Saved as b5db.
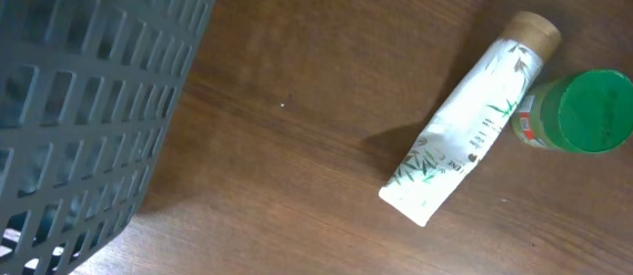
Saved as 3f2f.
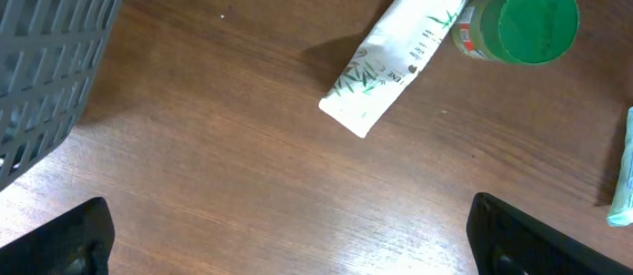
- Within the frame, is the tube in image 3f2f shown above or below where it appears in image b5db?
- above
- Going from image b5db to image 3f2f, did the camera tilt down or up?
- down
